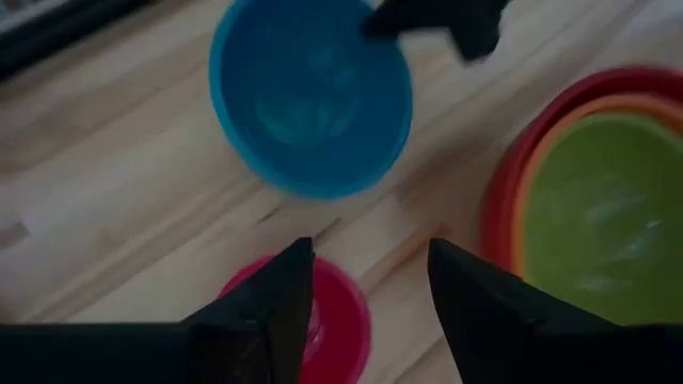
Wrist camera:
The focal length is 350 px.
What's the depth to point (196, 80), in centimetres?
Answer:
29.0
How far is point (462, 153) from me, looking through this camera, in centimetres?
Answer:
34.0
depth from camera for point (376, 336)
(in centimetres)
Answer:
30.4
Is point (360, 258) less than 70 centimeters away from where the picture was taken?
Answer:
Yes.
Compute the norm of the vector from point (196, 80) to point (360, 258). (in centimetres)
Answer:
20.7
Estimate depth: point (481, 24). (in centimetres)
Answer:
17.1
